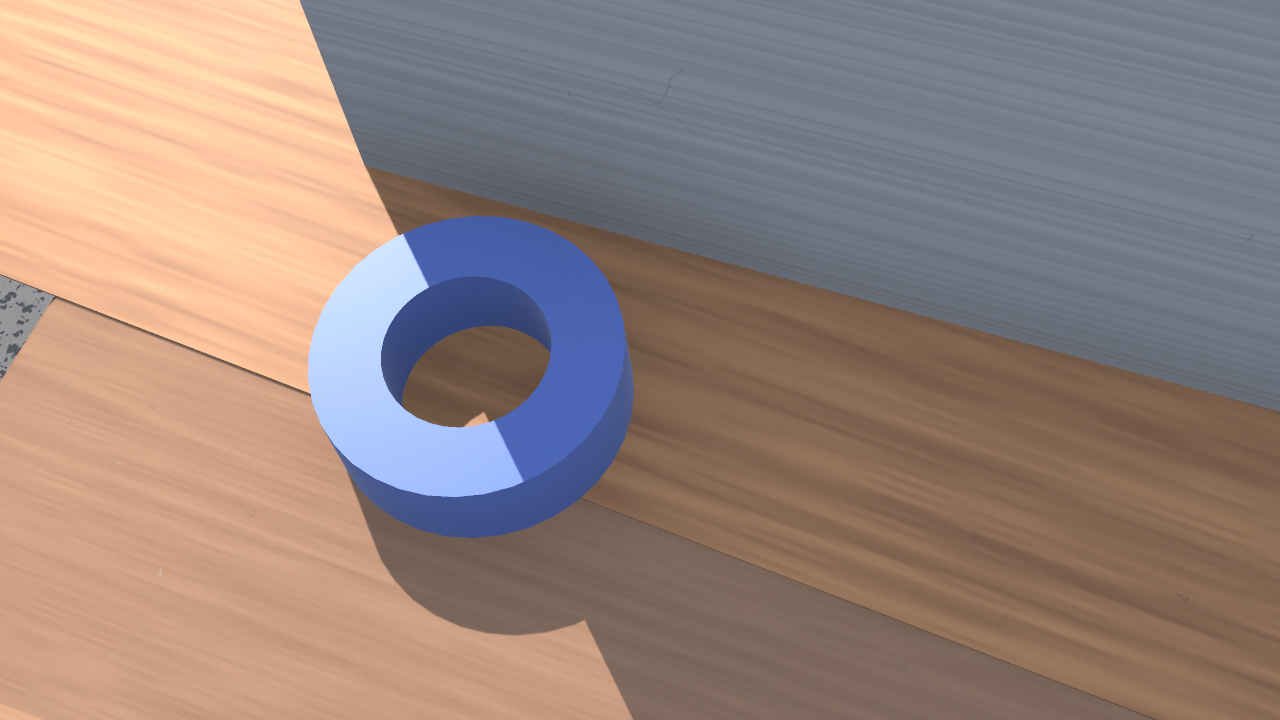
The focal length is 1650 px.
1. Order the point at 1236,210 and the point at 905,236 by distance to the camera: which is closest? Reply in plain English.
The closer one is the point at 1236,210.
2. Estimate how far from the lens the point at 404,59 is. Reply in plain English.
Approximately 311 mm.
3. Estimate the camera's range to the point at 458,320. Reply in plain English.
Around 327 mm.
